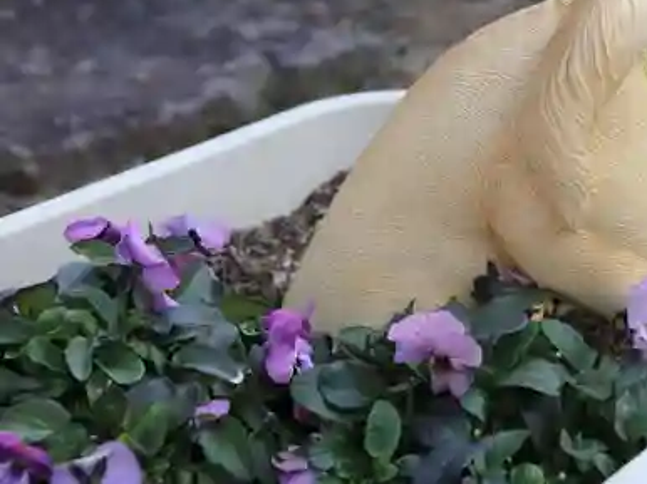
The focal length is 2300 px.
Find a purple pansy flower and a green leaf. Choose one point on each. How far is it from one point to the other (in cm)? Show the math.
Purple pansy flower: pixel (438, 349), depth ~ 98.8 cm
Green leaf: pixel (210, 362), depth ~ 101.4 cm
Offset across the image ~ 10.1 cm
Depth offset = 101.4 - 98.8 = 2.6 cm
Straight-line distance = sqrt(offset across the image**2 + depth offset**2) = sqrt(10.1**2 + 2.6**2) = 10.4 cm
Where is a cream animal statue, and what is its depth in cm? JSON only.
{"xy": [530, 178], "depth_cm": 109.6}
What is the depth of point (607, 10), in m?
1.082
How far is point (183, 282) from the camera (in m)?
1.092
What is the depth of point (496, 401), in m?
1.008
